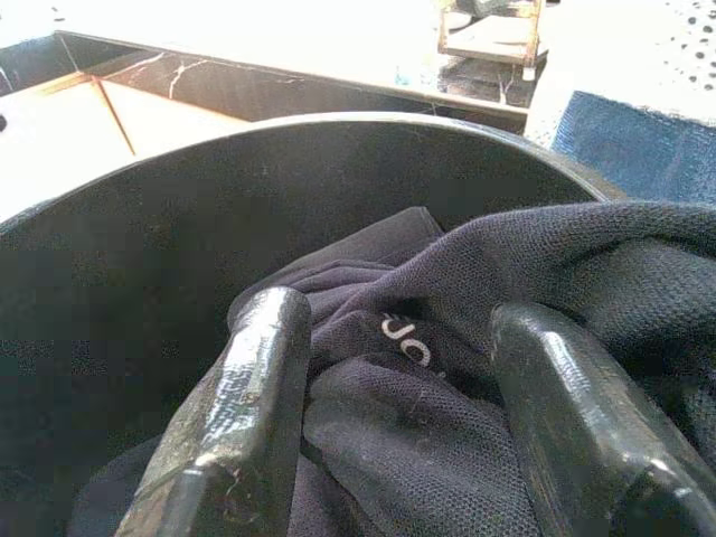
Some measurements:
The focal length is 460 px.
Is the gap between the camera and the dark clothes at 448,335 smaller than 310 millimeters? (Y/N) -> Y
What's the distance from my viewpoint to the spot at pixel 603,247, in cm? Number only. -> 8.4
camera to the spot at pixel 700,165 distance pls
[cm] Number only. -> 24.3
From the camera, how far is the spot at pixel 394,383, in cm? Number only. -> 11.4
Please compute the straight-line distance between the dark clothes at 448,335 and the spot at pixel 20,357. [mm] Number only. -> 207
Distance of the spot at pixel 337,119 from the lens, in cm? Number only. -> 24.7
